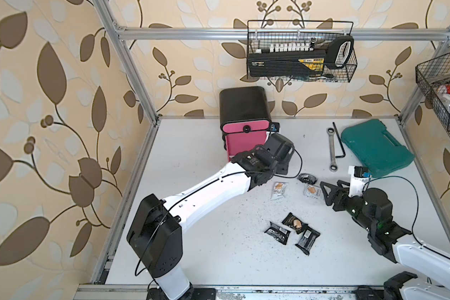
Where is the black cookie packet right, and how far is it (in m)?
(305, 242), 0.856 m
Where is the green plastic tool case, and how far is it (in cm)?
(370, 142), 109.0 cm
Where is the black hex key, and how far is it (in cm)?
(333, 123), 120.3 cm
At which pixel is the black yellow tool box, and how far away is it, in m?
(314, 57), 0.818 m
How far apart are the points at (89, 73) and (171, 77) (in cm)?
31.8
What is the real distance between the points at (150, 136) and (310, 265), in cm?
88.6
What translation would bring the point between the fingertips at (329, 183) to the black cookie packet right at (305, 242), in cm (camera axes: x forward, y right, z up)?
0.0, -7.5, -19.2
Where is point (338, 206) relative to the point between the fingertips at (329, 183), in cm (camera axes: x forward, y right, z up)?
-9.6, 0.3, -5.2
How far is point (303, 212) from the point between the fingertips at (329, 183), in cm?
16.1
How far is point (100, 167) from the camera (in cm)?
88.6
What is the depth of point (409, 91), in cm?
114.9
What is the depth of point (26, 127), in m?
0.614
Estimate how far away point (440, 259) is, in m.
0.518
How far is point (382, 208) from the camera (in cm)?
63.1
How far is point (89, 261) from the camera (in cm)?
83.9
